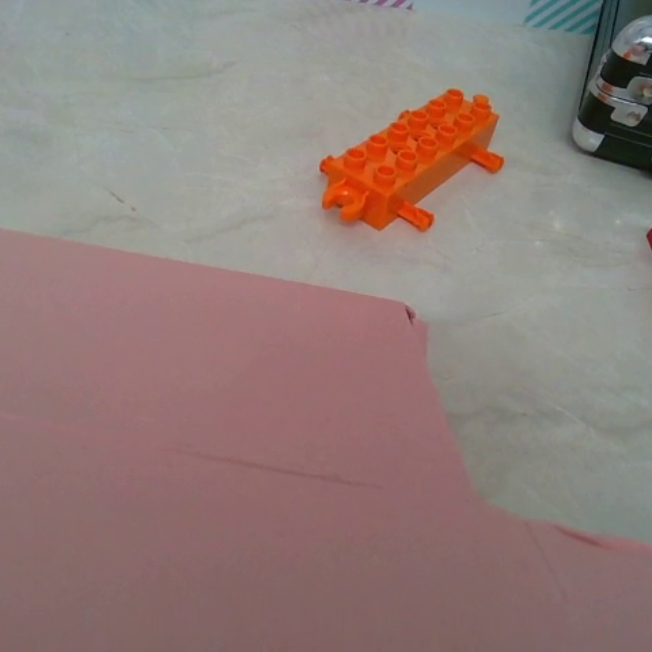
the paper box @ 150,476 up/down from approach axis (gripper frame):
25 mm down
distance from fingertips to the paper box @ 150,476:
65 mm
